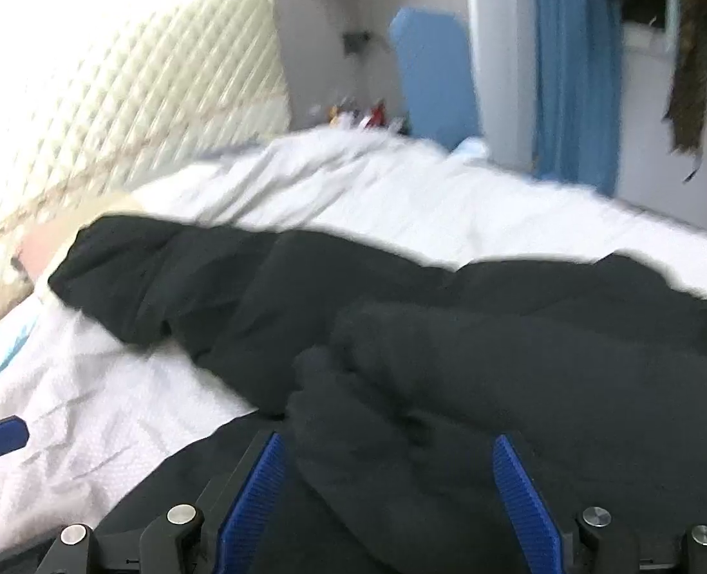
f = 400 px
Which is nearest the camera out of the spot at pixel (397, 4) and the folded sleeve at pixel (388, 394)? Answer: The folded sleeve at pixel (388, 394) is the nearer one.
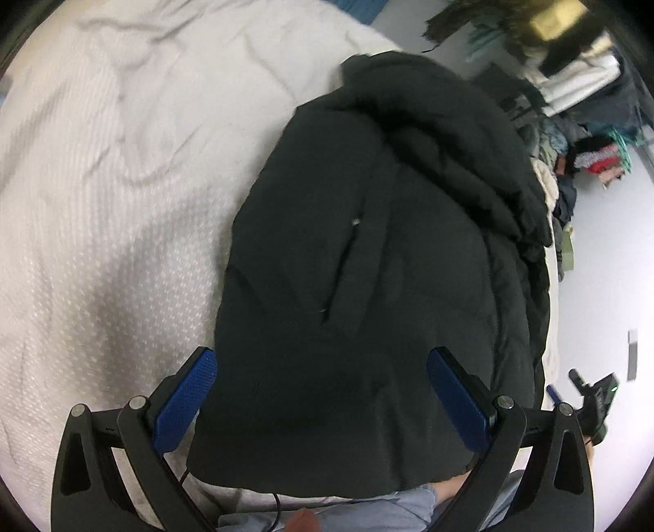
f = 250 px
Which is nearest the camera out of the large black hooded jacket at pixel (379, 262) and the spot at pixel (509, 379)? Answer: The large black hooded jacket at pixel (379, 262) is the nearer one.
